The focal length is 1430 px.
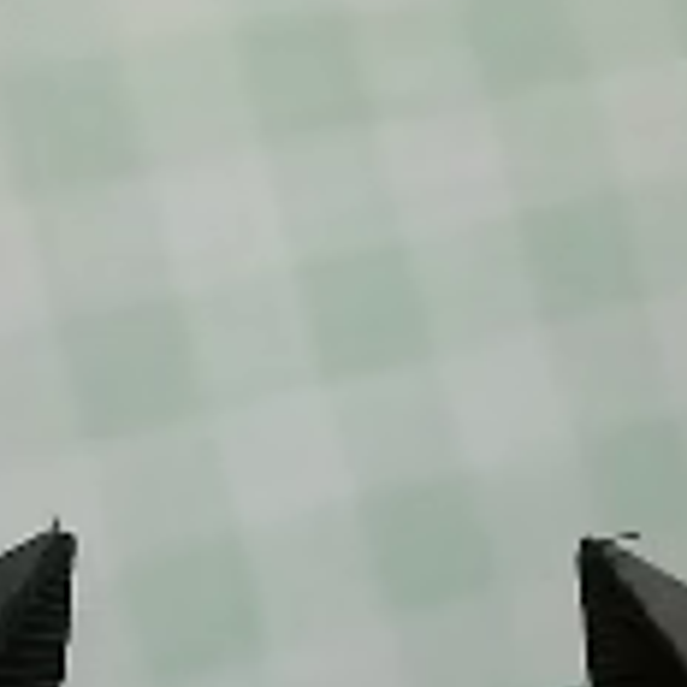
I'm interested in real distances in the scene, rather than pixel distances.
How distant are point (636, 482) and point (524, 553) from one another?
4.7 cm

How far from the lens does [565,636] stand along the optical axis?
1.529 feet

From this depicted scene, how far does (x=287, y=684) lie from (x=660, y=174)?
0.698ft

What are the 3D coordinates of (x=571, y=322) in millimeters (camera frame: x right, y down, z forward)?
(76, -7, 477)

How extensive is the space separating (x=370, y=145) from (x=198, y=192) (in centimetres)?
5.9

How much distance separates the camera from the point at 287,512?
0.448 metres

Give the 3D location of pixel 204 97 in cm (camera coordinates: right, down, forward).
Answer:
(-4.4, -7.8, 45.4)

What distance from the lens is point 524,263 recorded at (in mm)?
475

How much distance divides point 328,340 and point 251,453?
0.044m

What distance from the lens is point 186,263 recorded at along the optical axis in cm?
44.8

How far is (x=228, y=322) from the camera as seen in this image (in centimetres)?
44.9

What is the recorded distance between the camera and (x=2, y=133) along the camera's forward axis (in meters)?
0.438

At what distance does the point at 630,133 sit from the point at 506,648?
0.179 m

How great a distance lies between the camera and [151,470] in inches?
17.27

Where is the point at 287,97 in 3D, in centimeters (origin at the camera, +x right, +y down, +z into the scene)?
(-1.8, -7.9, 46.0)

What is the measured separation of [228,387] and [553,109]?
146 mm

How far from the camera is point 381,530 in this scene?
455 mm

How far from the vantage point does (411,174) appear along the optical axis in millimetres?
468
